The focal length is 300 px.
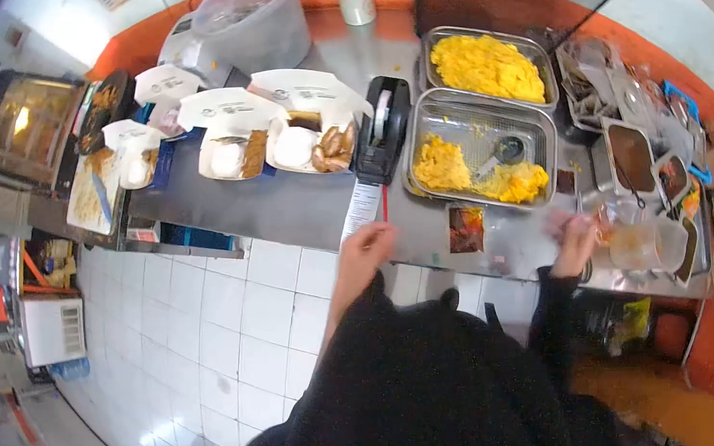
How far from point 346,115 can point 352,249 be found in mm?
352

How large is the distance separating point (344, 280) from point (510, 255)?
361mm

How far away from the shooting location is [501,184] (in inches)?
20.78

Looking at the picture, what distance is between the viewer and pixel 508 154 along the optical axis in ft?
1.773

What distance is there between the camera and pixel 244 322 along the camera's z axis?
1527 millimetres

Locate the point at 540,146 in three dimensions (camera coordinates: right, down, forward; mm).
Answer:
(383, -169, 521)

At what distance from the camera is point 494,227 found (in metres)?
0.537

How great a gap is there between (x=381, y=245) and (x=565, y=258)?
0.853 ft

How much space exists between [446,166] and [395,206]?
0.135 metres

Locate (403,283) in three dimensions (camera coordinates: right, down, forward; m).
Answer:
(0.220, 0.285, 1.370)

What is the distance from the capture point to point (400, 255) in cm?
59.1

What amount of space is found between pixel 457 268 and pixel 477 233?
8.1 cm

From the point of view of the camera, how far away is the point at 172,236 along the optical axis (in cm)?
105.3

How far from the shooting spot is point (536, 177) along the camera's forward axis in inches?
19.73

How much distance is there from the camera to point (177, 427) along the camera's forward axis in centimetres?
152.3

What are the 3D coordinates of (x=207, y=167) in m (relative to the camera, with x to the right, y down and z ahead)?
(-0.349, -0.131, 0.616)

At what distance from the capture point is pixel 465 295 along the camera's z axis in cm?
133.1
